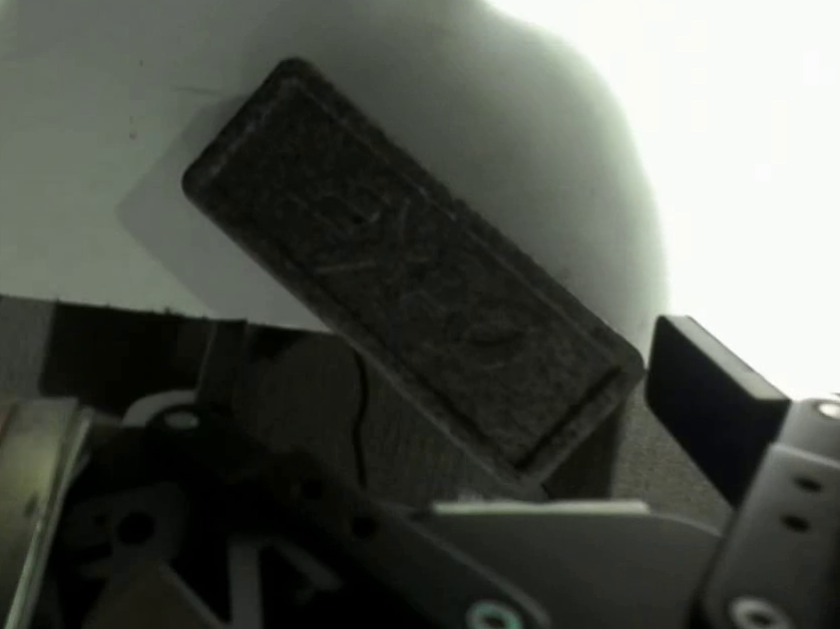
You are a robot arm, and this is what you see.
The length of the dark grey felt block is about 0.12 m.
The dark grey felt block has a width of 0.05 m.
By my estimate, the dark grey felt block is 0.19 m from the camera.
